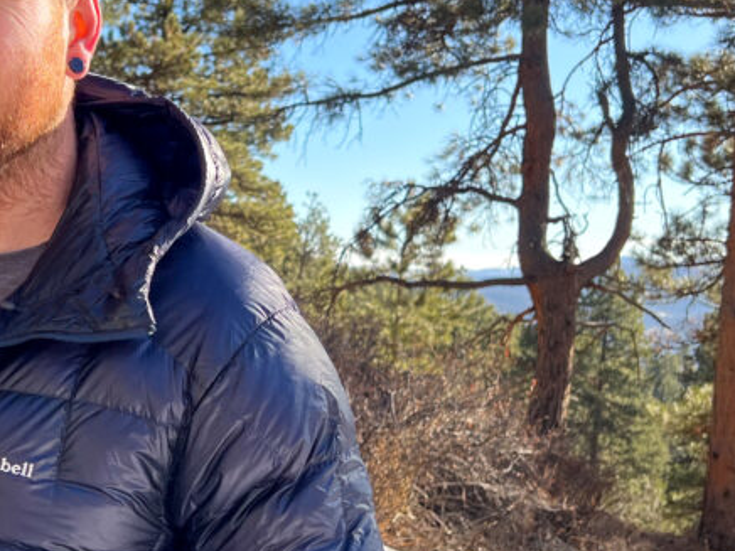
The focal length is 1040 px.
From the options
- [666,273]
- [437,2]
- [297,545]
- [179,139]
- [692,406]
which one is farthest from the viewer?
[692,406]

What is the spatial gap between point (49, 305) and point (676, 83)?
11946mm

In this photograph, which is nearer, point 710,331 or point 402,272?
point 402,272

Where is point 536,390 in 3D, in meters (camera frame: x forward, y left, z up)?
(12.18, -1.92, -1.34)

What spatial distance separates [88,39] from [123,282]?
15.7 inches

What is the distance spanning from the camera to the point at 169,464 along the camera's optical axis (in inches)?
48.2

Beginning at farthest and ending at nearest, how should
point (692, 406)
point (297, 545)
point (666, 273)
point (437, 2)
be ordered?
point (692, 406) > point (666, 273) > point (437, 2) > point (297, 545)

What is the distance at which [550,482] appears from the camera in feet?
33.2

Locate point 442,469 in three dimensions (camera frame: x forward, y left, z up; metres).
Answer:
(8.83, -0.62, -1.65)

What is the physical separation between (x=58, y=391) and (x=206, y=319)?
0.66 feet

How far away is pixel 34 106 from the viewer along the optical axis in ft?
4.40

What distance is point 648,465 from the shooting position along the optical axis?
3952 cm

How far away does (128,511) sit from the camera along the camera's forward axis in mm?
1209

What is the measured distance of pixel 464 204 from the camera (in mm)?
13236

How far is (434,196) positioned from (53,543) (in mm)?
12008

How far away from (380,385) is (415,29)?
4.95m

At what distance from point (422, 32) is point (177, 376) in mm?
11301

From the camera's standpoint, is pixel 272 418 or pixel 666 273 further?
pixel 666 273

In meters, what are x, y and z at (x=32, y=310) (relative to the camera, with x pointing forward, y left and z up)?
(1.25, 0.41, -0.04)

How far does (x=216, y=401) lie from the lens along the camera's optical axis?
1.22m

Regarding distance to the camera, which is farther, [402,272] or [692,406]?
[692,406]

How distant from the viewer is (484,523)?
866 cm

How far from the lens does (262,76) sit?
1935cm
